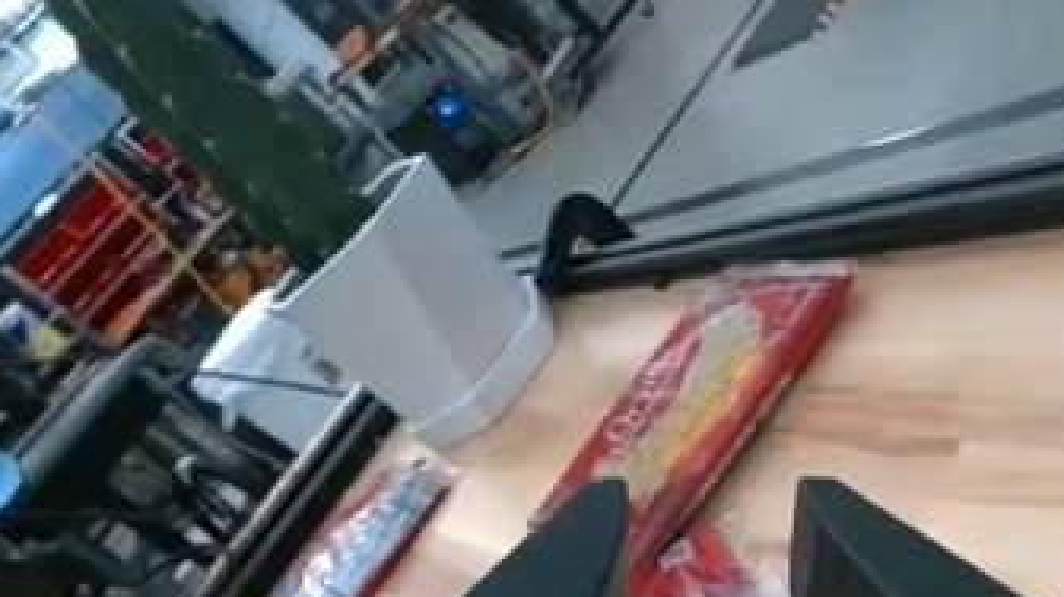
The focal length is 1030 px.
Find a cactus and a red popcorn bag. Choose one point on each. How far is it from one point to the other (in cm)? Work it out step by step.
Cactus: pixel (154, 55), depth: about 55.7 cm
Red popcorn bag: pixel (325, 592), depth: about 61.2 cm
Offset across the image: about 31.4 cm
Depth offset = 61.2 - 55.7 = 5.5 cm
Total distance = sqrt(offset across the image^2 + depth offset^2) = sqrt(31.4^2 + 5.5^2) = 31.9 cm
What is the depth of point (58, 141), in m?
4.580
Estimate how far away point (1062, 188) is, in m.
0.366
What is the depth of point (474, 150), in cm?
519.3
